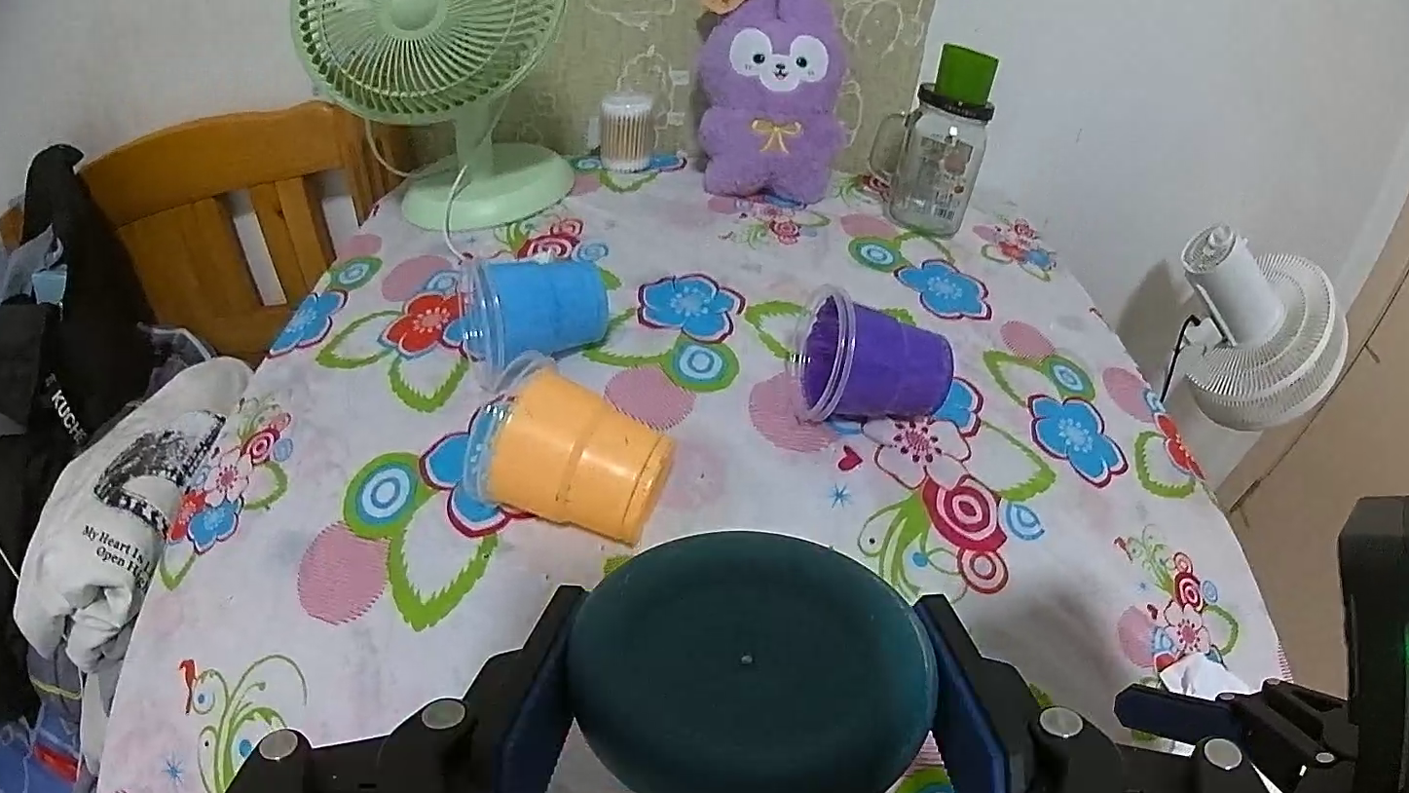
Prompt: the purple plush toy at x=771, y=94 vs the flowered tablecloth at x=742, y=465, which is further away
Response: the purple plush toy

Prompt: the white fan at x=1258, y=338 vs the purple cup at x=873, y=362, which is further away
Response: the white fan

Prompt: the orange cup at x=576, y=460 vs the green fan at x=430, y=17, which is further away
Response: the green fan

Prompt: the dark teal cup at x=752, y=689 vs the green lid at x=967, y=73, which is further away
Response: the green lid

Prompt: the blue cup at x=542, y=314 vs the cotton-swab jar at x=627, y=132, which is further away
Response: the cotton-swab jar

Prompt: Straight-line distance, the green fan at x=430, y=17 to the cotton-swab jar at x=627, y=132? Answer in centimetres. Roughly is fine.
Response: 26 centimetres

